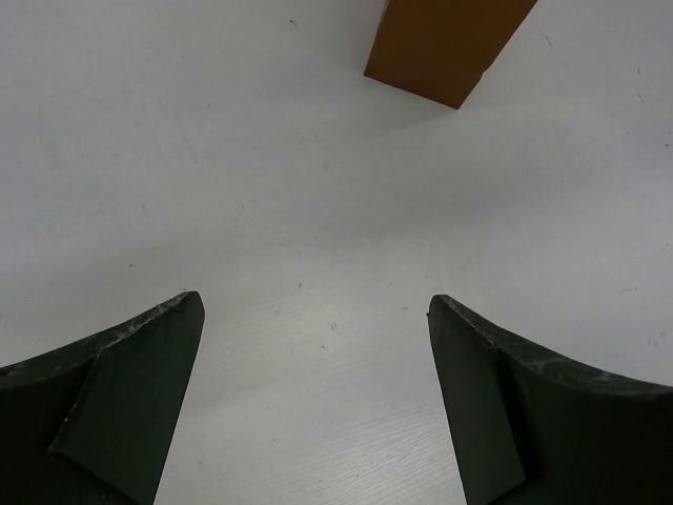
In terms of distance to the camera, between the surface at (43, 377) and the surface at (410, 379) the larger belongs to the surface at (410, 379).
In terms of distance to the camera, between the surface at (75, 366) and the surface at (500, 187) the larger belongs to the surface at (500, 187).
In terms of distance to the camera, between the surface at (187, 351) and the surface at (181, 69) the larger belongs to the surface at (181, 69).
The estimated depth of the surface at (544, 123) from the camera is 18.2in.
Straight-line distance, the surface at (500, 187) to the surface at (43, 377): 16.9in.
Measured point to point, the surface at (410, 379) and the surface at (75, 366) are 11.9in apart.
Straight-line distance, the surface at (181, 69) to the surface at (544, 123): 15.5in.
